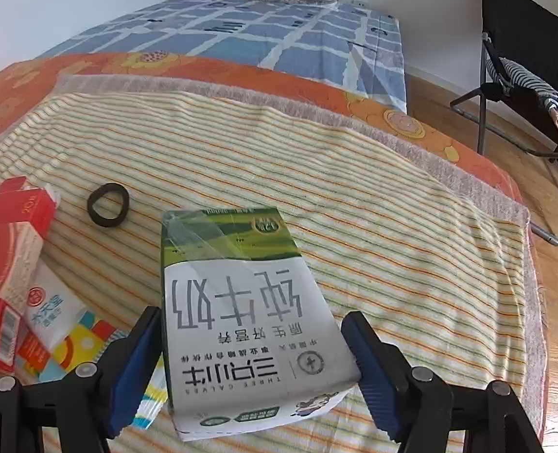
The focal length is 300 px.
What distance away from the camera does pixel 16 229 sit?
13.6 centimetres

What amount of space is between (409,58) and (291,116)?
1.46 m

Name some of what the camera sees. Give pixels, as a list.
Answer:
- black folding chair (529, 55)
- ring (107, 205)

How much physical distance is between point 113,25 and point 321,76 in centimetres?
75.6

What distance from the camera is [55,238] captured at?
0.578ft

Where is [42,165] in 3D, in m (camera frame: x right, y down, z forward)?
(-0.227, -0.062, 0.219)

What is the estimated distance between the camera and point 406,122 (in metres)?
0.36

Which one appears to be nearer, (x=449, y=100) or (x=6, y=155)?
(x=6, y=155)

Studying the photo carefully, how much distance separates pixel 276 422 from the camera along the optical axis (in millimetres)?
90

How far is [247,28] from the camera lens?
625 millimetres

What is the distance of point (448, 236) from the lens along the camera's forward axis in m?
0.22

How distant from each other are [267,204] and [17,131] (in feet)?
1.05

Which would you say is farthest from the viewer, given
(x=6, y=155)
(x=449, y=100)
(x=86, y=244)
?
(x=449, y=100)

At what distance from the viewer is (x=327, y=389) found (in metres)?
0.08

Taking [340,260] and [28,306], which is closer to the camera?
[28,306]

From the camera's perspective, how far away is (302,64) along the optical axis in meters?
0.47

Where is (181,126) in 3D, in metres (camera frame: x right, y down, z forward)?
(-0.092, -0.096, 0.264)

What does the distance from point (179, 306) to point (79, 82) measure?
15.66 inches
